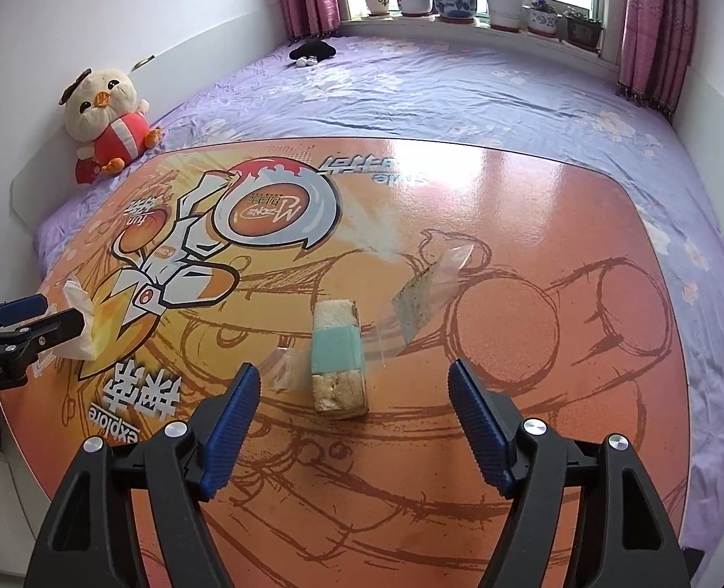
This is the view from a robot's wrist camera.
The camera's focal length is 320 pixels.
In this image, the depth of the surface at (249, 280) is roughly 177 mm.
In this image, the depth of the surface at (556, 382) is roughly 120 mm.
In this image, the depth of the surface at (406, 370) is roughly 135 mm.
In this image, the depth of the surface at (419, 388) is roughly 129 mm.
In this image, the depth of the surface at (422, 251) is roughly 174 mm.
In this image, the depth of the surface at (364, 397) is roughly 114 mm.
